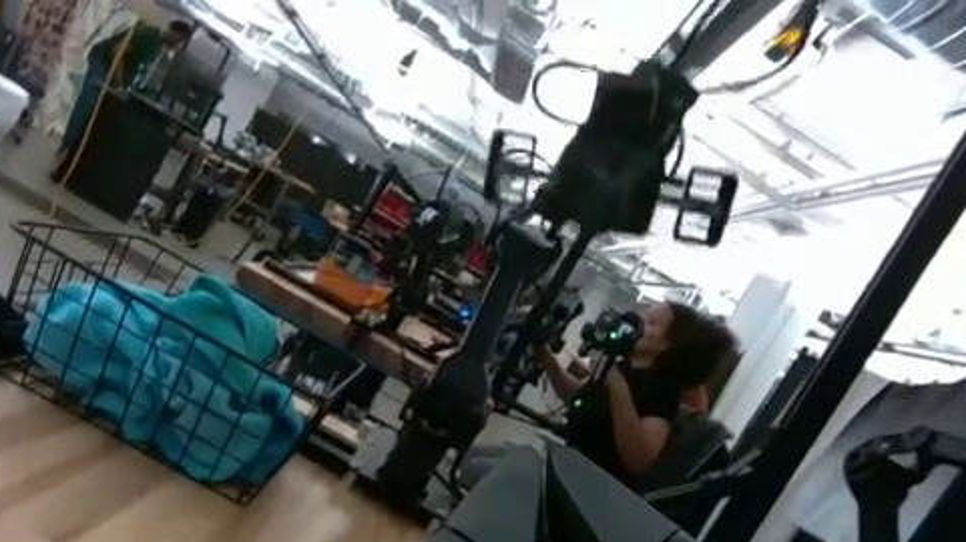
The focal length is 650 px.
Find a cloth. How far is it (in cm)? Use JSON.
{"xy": [191, 400], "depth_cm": 52.7}
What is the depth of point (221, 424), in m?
0.542
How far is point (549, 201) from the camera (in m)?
0.483
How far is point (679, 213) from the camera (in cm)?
49.8
